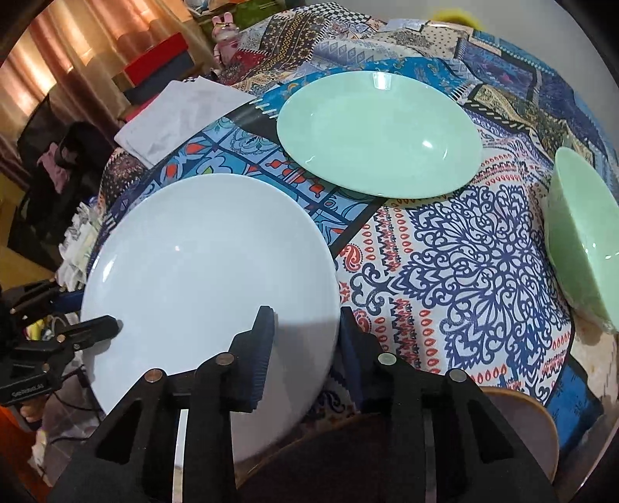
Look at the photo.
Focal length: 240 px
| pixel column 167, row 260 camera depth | 0.155 m |
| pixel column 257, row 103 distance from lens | 0.212 m |
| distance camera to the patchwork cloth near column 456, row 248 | 0.122 m |
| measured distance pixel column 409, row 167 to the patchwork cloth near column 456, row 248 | 0.070 m |
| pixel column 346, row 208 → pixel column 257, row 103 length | 0.162 m |
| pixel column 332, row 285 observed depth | 0.117 m |
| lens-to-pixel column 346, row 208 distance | 0.153 m |
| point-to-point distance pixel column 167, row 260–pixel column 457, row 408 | 0.184 m |
